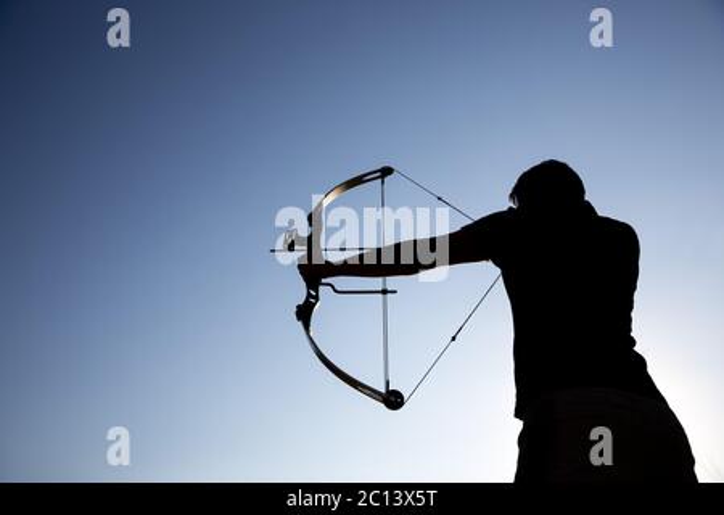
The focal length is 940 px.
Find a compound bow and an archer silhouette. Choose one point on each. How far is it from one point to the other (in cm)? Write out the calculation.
Compound bow: at (314, 288), depth: about 362.8 cm
Archer silhouette: at (563, 332), depth: about 234.2 cm
Gap in the image plane: about 69.2 cm
Depth gap = 362.8 - 234.2 = 128.6 cm
Distance = sqrt(gap in the image plane^2 + depth gap^2) = sqrt(69.2^2 + 128.6^2) = 146.0 cm
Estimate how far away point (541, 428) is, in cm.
218.1
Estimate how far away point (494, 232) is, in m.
2.50
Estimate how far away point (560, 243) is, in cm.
244.3
